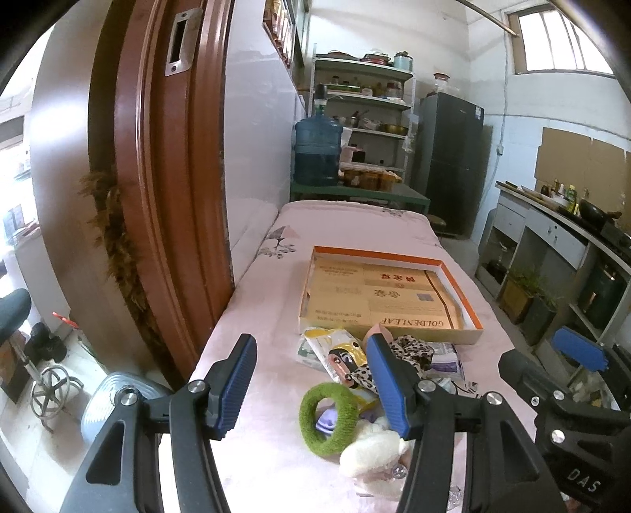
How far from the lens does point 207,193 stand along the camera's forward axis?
29.4 cm

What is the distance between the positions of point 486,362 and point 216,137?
0.528 meters

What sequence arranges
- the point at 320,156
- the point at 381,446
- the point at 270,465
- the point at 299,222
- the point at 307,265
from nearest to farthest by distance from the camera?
the point at 381,446
the point at 270,465
the point at 307,265
the point at 299,222
the point at 320,156

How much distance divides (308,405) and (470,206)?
2715 millimetres

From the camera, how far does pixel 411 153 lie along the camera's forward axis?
7.088 ft

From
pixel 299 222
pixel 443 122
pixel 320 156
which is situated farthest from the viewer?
pixel 443 122

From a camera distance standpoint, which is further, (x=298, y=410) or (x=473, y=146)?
(x=473, y=146)

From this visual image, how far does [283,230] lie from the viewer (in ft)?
2.212

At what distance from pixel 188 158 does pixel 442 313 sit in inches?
18.12

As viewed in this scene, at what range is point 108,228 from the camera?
278 mm

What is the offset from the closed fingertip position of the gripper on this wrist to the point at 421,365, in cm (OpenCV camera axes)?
(11.5, 6.0, 9.4)

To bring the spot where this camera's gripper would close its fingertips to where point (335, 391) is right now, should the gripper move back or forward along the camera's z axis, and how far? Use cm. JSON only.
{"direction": "forward", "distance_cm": 7.7}

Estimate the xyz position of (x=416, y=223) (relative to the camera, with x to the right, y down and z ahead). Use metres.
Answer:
(0.371, -0.187, 0.800)

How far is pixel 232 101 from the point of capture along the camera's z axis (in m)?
0.300

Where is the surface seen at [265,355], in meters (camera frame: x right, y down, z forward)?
(-0.062, 0.106, 0.304)

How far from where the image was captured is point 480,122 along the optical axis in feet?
5.174

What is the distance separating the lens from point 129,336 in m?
0.427

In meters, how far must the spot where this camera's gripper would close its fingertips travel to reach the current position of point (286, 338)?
0.213

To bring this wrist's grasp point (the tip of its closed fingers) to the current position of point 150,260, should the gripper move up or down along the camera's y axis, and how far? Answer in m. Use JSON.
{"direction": "up", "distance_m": 0.057}

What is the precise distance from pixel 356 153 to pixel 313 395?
234.6 centimetres

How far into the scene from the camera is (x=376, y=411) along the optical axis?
0.729 ft

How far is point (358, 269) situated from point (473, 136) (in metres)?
2.357

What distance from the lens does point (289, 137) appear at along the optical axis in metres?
1.023

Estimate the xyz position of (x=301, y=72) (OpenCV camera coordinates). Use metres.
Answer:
(-0.120, -2.072, 1.827)

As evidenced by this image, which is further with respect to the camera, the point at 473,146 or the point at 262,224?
the point at 473,146

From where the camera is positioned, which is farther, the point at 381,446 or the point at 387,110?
the point at 387,110

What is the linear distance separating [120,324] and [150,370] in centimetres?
16.1
